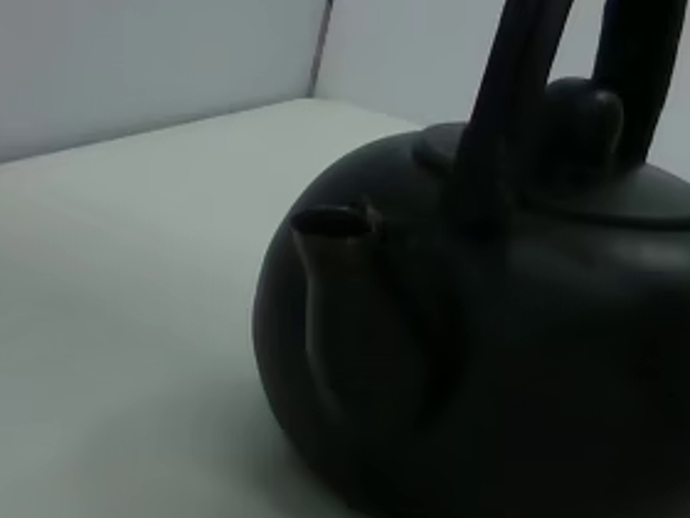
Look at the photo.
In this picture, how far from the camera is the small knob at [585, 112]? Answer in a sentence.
The small knob at [585, 112] appears at a camera distance of 0.364 meters.

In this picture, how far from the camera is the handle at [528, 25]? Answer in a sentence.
The handle at [528, 25] appears at a camera distance of 0.330 meters.

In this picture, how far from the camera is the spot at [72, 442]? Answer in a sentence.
The spot at [72, 442] appears at a camera distance of 0.377 meters.

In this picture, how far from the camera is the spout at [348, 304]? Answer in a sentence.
The spout at [348, 304] appears at a camera distance of 0.306 meters.

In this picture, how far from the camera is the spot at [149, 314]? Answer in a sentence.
The spot at [149, 314] appears at a camera distance of 0.474 meters.

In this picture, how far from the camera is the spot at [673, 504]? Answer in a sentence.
The spot at [673, 504] appears at a camera distance of 0.351 meters.

